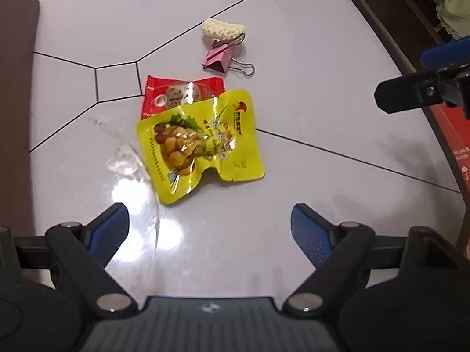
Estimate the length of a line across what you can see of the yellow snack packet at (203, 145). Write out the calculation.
True span ≈ 10.3 cm
Opposite edges: (145, 162), (255, 131)
Span in the image = √((255 − 145)² + (162 − 131)²) = 114 px
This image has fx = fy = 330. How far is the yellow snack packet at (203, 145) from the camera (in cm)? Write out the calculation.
Depth = focal length × true span ÷ span in the image = 330 × 10.3 ÷ 114 = 29.8 cm
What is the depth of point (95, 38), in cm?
34.7
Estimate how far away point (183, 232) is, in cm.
25.5
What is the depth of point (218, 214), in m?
0.27
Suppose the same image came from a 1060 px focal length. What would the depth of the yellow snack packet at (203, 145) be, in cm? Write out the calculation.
Depth = focal length × true span ÷ span in the image = 1060 × 10.3 ÷ 114 = 95.8 cm
